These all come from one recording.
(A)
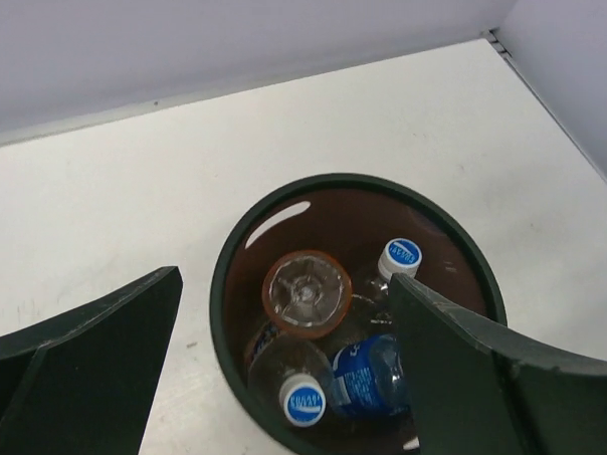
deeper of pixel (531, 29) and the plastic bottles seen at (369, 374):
pixel (531, 29)
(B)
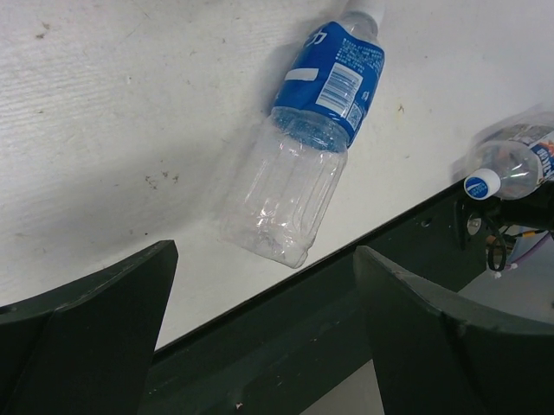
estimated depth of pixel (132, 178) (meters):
0.222
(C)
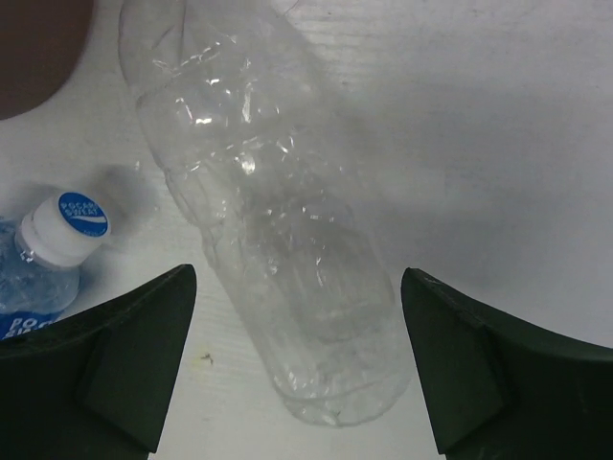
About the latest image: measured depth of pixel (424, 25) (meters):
0.150
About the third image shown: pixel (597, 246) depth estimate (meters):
0.170
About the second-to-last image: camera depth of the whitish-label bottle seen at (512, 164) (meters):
0.363
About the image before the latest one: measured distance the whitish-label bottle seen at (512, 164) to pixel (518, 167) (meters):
0.006
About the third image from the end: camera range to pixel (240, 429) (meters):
0.428
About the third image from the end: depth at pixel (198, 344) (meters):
0.461
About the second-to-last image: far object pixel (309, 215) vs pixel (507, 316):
pixel (309, 215)
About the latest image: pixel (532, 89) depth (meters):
0.153
